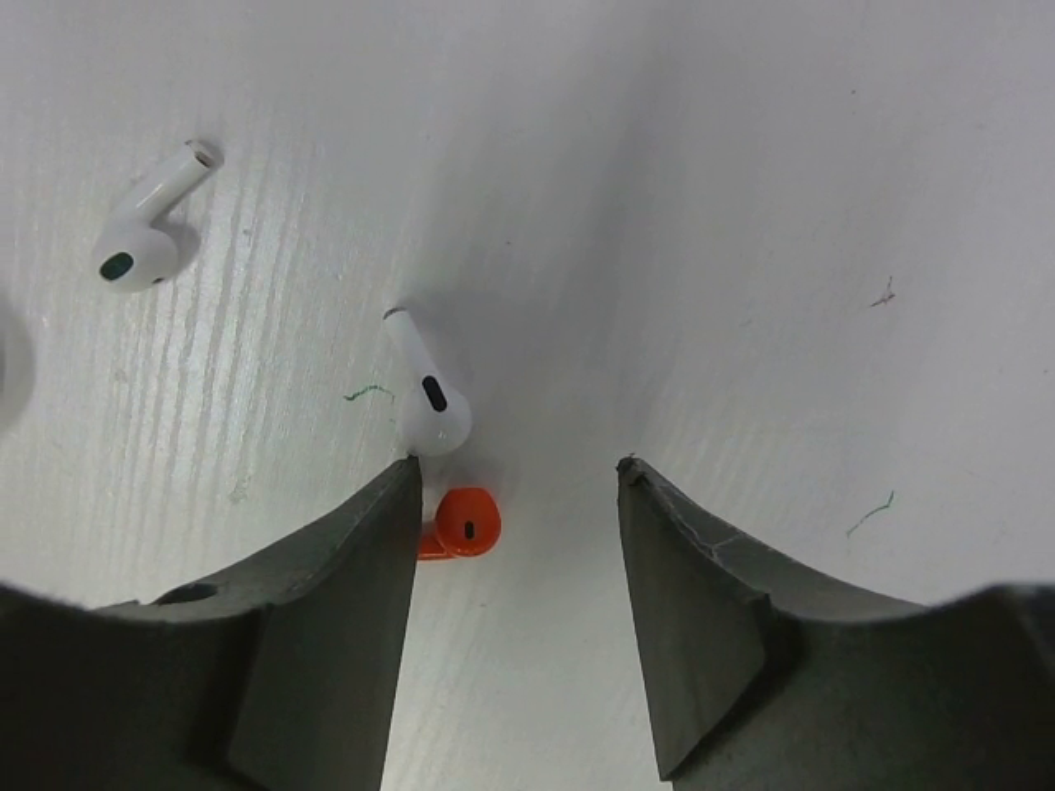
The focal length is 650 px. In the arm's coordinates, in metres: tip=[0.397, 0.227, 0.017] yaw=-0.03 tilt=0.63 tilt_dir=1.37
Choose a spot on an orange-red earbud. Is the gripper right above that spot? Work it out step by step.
Orange-red earbud: at (467, 514)
Where the gripper would land: (516, 461)
Error right in the picture ≈ -0.013 m
Error up in the picture ≈ -0.012 m
Picture right, in the arm's axes = (cos(yaw), sin(yaw)) = (cos(-0.03), sin(-0.03)) = (1.000, -0.030)
Picture up, in the arm's axes = (-sin(yaw), cos(yaw)) = (0.030, 1.000)
Move = error right × picture right + error up × picture up = -0.013 × (1.000, -0.030) + (-0.012) × (0.030, 1.000) = (-0.013, -0.012) m
Goal = tip + move = (0.397, 0.227) + (-0.013, -0.012) = (0.384, 0.215) m
Length of the move = √((-0.013)² + (-0.012)²) = 0.018 m
Lined up (within 0.02 m)? 0.018 < 0.02, so yes
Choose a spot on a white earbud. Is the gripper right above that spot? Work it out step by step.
White earbud: at (134, 256)
Where the gripper would land: (516, 461)
Error right in the picture ≈ -0.072 m
Error up in the picture ≈ 0.049 m
Picture right, in the arm's axes = (cos(yaw), sin(yaw)) = (cos(-0.03), sin(-0.03)) = (1.000, -0.030)
Picture up, in the arm's axes = (-sin(yaw), cos(yaw)) = (0.030, 1.000)
Move = error right × picture right + error up × picture up = -0.072 × (1.000, -0.030) + 0.049 × (0.030, 1.000) = (-0.071, 0.051) m
Goal = tip + move = (0.397, 0.227) + (-0.071, 0.051) = (0.326, 0.278) m
Length of the move = √((-0.071)² + 0.051²) = 0.087 m
Lined up (within 0.02 m)? 0.087 ≥ 0.02, so no
